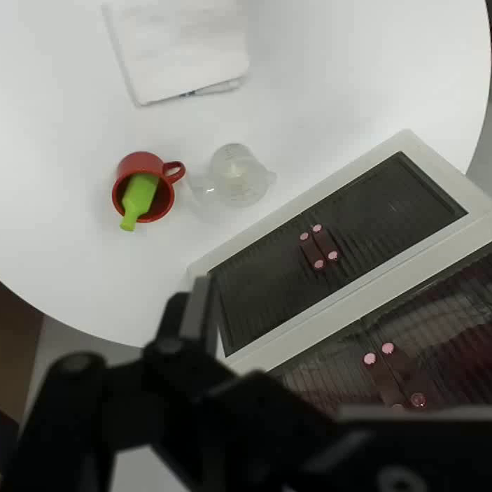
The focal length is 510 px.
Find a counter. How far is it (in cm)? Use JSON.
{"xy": [22, 92], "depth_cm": 73.1}
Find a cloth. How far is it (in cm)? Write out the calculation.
Position in the image: (178, 43)
Opposite edges: (115, 54), (245, 28)
Size in pixels = √((245 − 115)² + (54 − 28)²) = 133 px
True size ≈ 18.9 cm
Distance from the camera = focal length × true size ÷ size in pixels = 510 × 18.9 ÷ 133 = 72.5 cm
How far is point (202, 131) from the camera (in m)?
0.817
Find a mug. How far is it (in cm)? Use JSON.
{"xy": [139, 161], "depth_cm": 79.8}
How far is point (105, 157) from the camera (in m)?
0.810
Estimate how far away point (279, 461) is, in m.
0.080
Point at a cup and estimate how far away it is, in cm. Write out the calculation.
Position in the image: (237, 175)
Opposite edges: (210, 160), (252, 204)
Size in pixels = √((252 − 210)² + (204 − 160)²) = 61 px
True size ≈ 10.2 cm
Distance from the camera = focal length × true size ÷ size in pixels = 510 × 10.2 ÷ 61 = 85.3 cm
